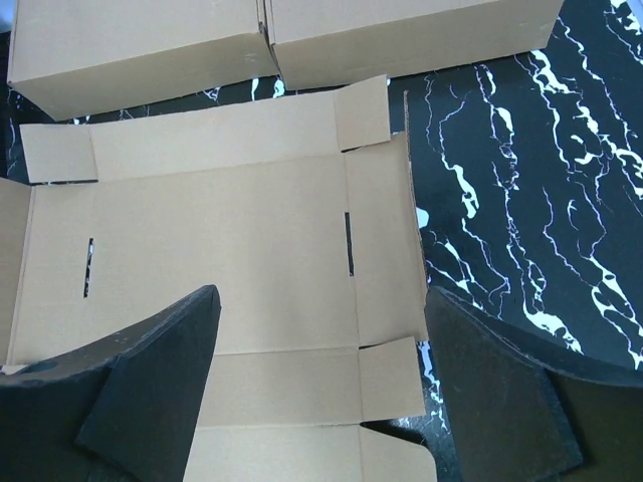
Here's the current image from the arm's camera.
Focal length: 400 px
Operator: how much to nudge the hand left or right for the paper box at pixel (332, 42)
Robot: Right 0.9 cm
Operator: How far to go forward till I'm level with the paper box at pixel (332, 42)?
Robot: 28.5 cm
